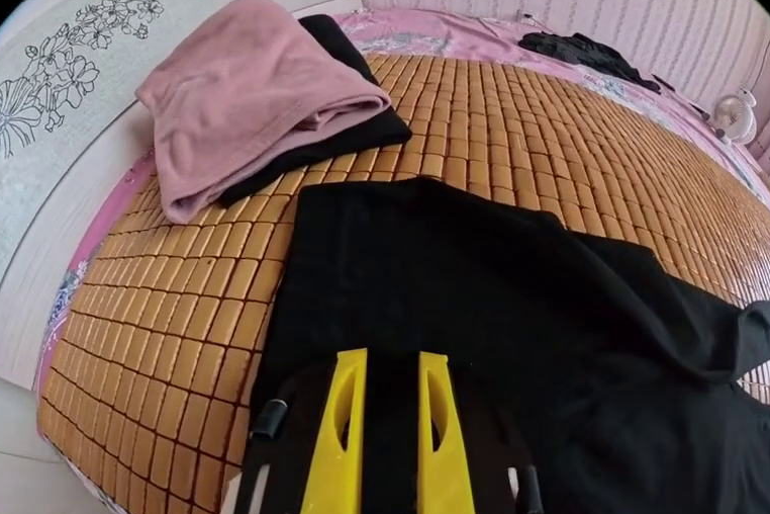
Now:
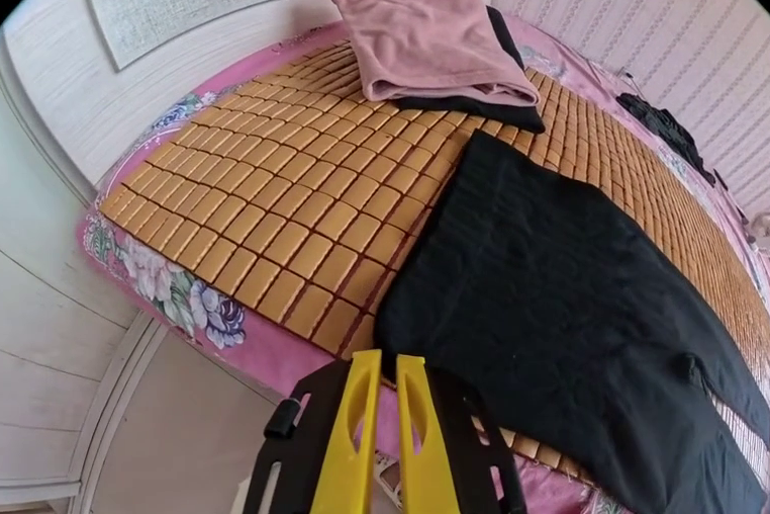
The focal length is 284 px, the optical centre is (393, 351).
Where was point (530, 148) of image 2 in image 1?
[395, 169]
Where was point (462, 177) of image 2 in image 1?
[286, 285]
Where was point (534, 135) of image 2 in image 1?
[401, 146]
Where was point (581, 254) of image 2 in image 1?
[485, 318]
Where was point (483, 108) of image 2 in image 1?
[320, 150]
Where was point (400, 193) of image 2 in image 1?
[224, 346]
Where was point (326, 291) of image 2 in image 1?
[184, 500]
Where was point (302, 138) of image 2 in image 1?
[138, 306]
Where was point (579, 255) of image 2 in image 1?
[481, 322]
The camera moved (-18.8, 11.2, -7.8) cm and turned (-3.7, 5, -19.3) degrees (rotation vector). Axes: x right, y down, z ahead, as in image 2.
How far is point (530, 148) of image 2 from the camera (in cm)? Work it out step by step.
Same point in image 1: (395, 169)
Lens distortion: too large to triangulate
Estimated depth: about 39.8 cm
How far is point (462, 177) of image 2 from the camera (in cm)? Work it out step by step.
Same point in image 1: (286, 285)
Lens distortion: too large to triangulate
Estimated depth: about 32.7 cm
